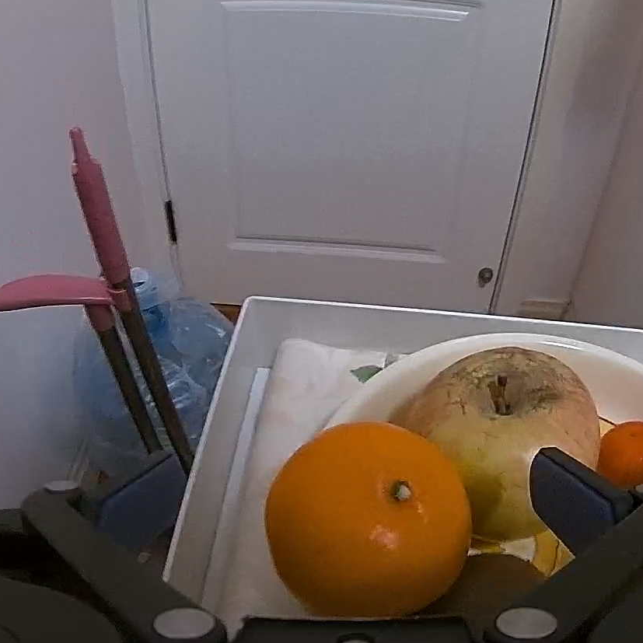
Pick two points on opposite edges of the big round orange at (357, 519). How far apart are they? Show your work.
Actual span ≈ 5.7 cm
Opposite edges: (265, 519), (470, 519)
Span in the image = 470 - 265 = 205 px
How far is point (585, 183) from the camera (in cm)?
113.5
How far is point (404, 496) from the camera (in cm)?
14.7
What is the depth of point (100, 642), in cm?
5.4
